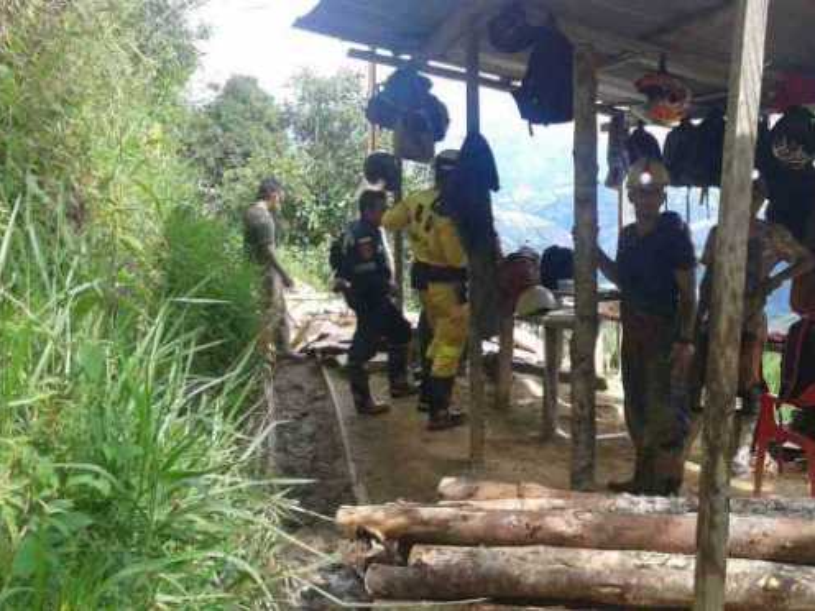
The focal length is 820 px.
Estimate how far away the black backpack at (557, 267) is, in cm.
683.6
